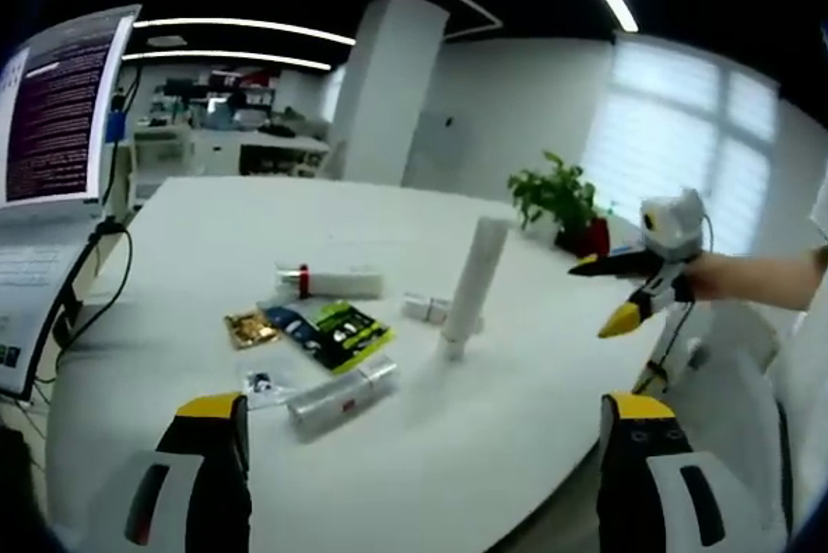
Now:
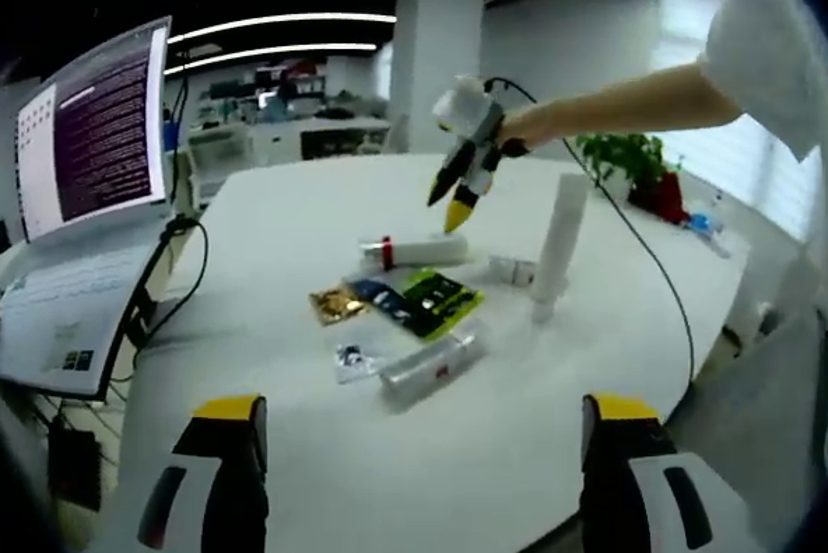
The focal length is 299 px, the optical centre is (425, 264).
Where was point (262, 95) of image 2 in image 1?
[212, 100]
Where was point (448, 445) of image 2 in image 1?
[354, 478]
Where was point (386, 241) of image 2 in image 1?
[304, 269]
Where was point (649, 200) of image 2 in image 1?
[576, 244]
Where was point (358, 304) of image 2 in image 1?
[271, 331]
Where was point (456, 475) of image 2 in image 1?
[364, 507]
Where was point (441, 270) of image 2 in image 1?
[355, 304]
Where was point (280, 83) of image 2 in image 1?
[231, 90]
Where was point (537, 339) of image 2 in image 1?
[447, 379]
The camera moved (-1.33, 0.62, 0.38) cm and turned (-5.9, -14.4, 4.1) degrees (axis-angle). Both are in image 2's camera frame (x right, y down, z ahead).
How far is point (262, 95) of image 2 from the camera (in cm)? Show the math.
Match in image 1: (212, 100)
Lens distortion: too large to triangulate
Depth: about 387.4 cm
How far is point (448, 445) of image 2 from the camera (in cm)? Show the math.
Match in image 1: (354, 478)
Lens distortion: too large to triangulate
Depth: about 21.7 cm
